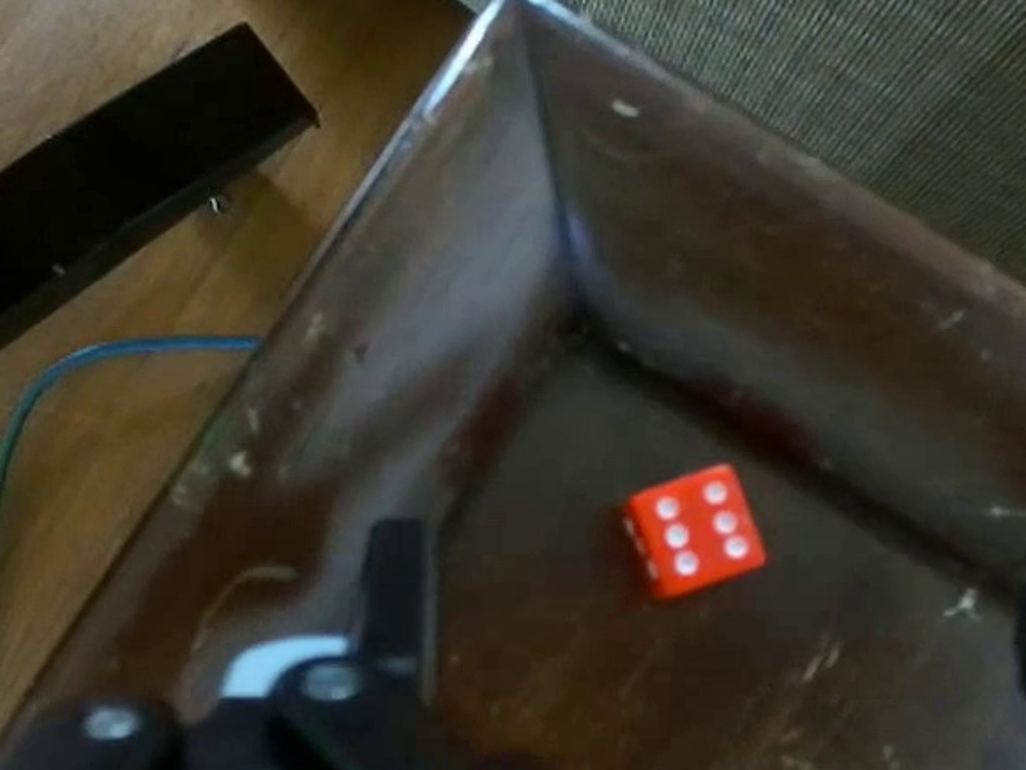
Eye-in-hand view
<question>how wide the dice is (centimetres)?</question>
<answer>about 1.6cm</answer>
